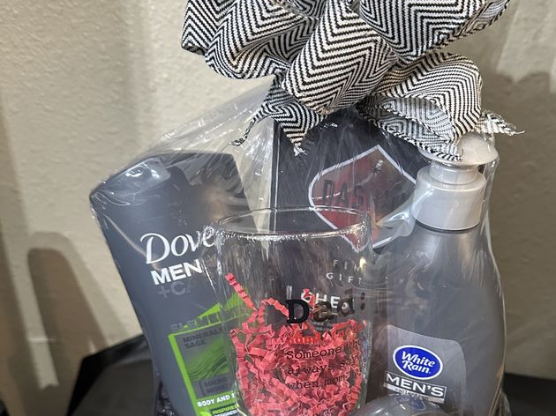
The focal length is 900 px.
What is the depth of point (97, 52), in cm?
61.2
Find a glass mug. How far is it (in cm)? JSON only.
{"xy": [294, 331], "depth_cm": 47.0}
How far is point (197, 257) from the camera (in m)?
0.508
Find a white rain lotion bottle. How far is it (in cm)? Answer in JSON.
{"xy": [444, 295], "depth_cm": 48.4}
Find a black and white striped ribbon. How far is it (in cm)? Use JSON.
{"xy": [349, 18], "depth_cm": 43.9}
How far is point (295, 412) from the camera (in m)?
0.470
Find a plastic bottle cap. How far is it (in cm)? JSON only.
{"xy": [454, 188], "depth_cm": 46.1}
